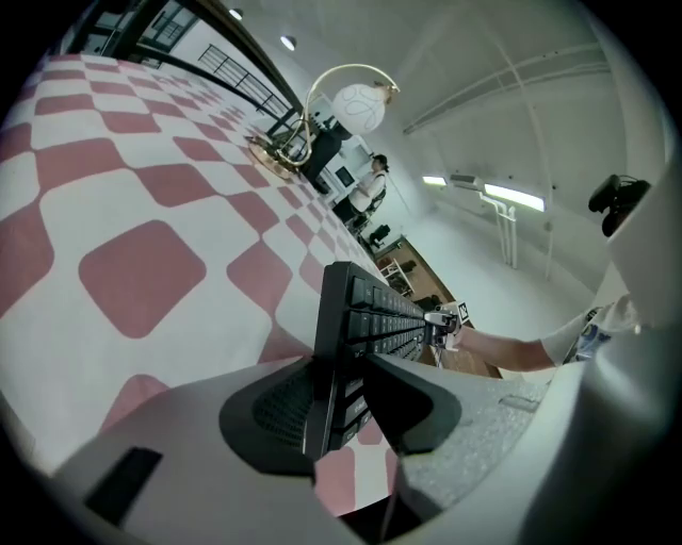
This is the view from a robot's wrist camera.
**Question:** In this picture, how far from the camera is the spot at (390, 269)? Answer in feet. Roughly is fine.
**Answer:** 13

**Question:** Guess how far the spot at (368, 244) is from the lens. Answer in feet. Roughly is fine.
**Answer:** 20

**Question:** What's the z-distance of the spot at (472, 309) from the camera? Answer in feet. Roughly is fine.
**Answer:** 8

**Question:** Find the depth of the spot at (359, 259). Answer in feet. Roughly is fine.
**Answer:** 2

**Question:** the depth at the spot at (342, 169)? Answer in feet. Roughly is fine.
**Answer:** 7

